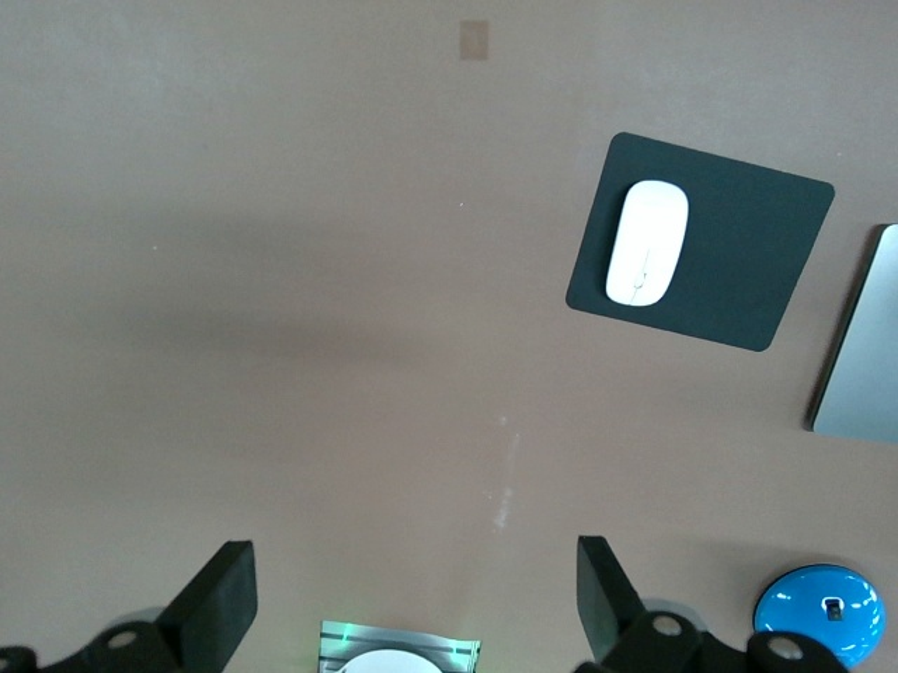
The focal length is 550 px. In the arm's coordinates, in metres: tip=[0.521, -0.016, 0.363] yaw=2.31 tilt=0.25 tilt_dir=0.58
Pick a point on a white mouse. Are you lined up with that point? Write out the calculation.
White mouse: at (655, 206)
Where the gripper would land: (457, 277)
Gap right in the image ≈ 0.173 m
Gap up in the image ≈ 0.065 m
Image right, in the arm's axes = (cos(yaw), sin(yaw)) = (cos(2.31), sin(2.31)) = (-0.674, 0.739)
Image up, in the arm's axes = (-sin(yaw), cos(yaw)) = (-0.739, -0.674)
Move = gap right × image right + gap up × image up = 0.173 × (-0.674, 0.739) + 0.065 × (-0.739, -0.674) = (-0.165, 0.084) m
New position = tip + move = (0.521, -0.016) + (-0.165, 0.084) = (0.356, 0.068) m
Length of the move = √((-0.165)² + 0.084²) = 0.185 m
Lined up (within 0.02 m)? 0.185 ≥ 0.02, so no
